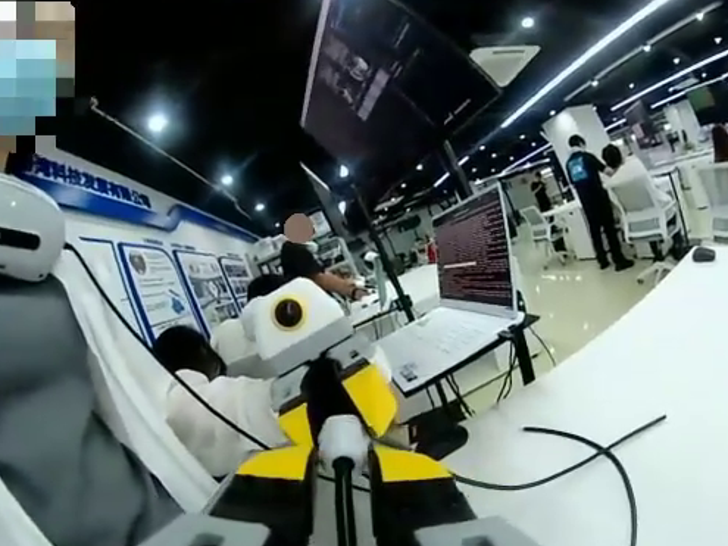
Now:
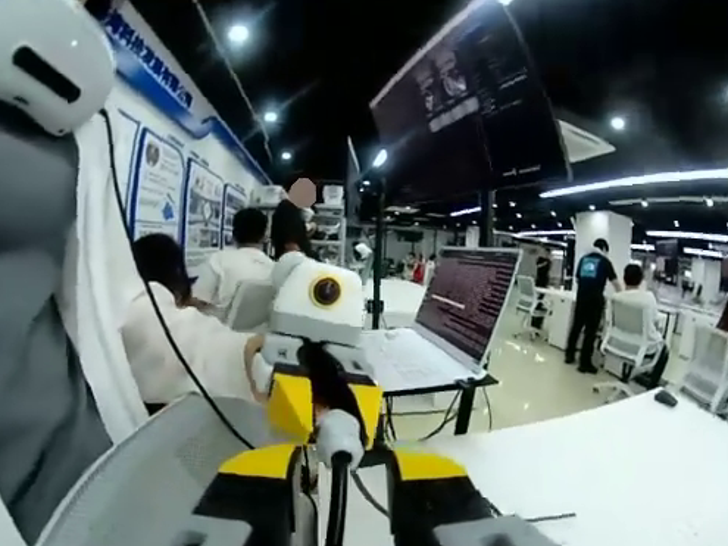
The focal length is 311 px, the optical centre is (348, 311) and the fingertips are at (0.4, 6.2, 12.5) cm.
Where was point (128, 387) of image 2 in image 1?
[193, 468]
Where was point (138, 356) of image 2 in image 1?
[193, 439]
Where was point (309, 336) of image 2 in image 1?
[308, 358]
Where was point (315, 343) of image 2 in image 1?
[318, 360]
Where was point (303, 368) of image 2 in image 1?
[304, 394]
